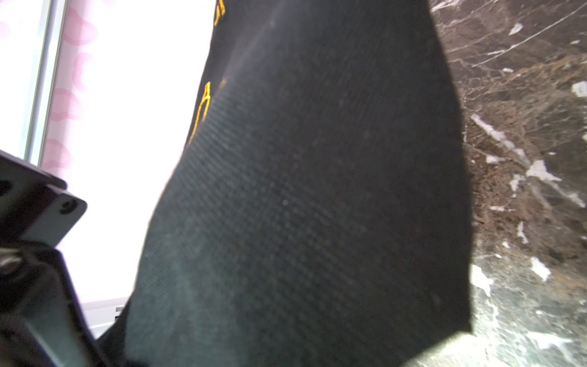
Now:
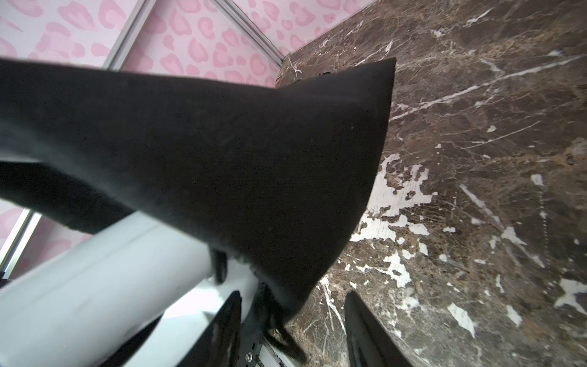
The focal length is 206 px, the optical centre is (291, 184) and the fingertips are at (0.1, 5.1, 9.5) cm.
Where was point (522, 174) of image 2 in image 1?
[560, 85]
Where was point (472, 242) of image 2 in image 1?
[488, 186]
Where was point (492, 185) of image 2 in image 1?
[514, 108]
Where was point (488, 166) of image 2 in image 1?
[510, 83]
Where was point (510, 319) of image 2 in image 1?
[535, 273]
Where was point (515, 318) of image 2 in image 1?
[541, 271]
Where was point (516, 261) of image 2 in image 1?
[546, 203]
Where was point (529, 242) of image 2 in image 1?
[565, 176]
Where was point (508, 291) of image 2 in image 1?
[533, 240]
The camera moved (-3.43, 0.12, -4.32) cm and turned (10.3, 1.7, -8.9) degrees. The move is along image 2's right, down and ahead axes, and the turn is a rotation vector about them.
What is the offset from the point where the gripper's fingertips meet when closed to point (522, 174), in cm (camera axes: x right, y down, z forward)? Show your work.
Match in image 1: (560, 85)
Lens distortion: small
With the camera's turn undone = (560, 85) rotated by (-10.3, -1.7, 8.9) degrees = (540, 168)
Shift in x = 540 - 522 = 18 px
Pixels from centre = 540 - 291 = 249 px
Depth = (focal length · move right - pixels from centre · move ahead) / shift = (206 · (-3.43) - 249 · (-4.32)) / 18 = (-706.58 - (-1075.68)) / 18 = 369.1 / 18 = 20.5 cm
Right of the camera ≈ 23.2 cm
Down from the camera ≈ -0.9 cm
Offset = (right, down, depth) - fingertips = (23.2, -0.9, 20.5) - (0.1, 5.1, 9.5) = (23.1, -6.0, 11.0) cm
Between the fingers? no
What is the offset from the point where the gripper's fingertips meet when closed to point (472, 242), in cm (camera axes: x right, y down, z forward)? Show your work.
Match in image 1: (488, 186)
Lens distortion: small, but non-square pixels can throw off triangulation
Depth ≈ 21.8 cm
Right of the camera ≈ 19.3 cm
Down from the camera ≈ 5.8 cm
Offset = (right, down, depth) - fingertips = (19.3, 5.8, 21.8) - (0.1, 5.1, 9.5) = (19.2, 0.7, 12.3) cm
Between the fingers? no
